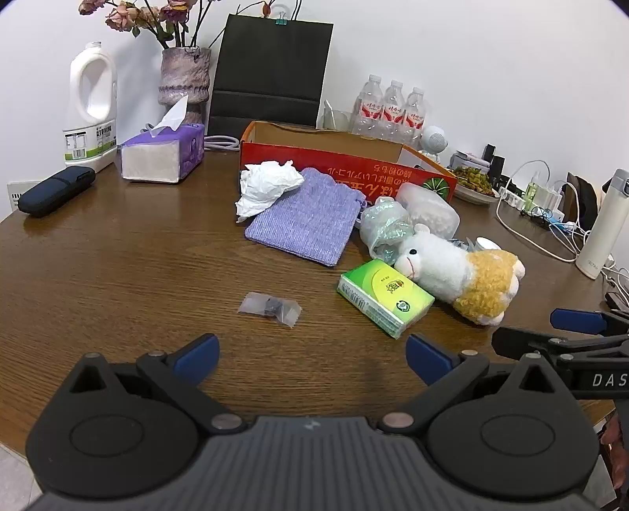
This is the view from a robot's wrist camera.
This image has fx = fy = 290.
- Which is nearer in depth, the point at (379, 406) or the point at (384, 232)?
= point at (379, 406)
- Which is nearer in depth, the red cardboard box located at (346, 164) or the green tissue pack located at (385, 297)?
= green tissue pack
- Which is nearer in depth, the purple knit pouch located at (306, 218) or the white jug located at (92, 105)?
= purple knit pouch
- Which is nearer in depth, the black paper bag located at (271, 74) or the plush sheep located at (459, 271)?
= plush sheep
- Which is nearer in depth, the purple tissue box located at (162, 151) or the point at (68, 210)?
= point at (68, 210)
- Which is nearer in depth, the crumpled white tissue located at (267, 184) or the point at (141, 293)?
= point at (141, 293)
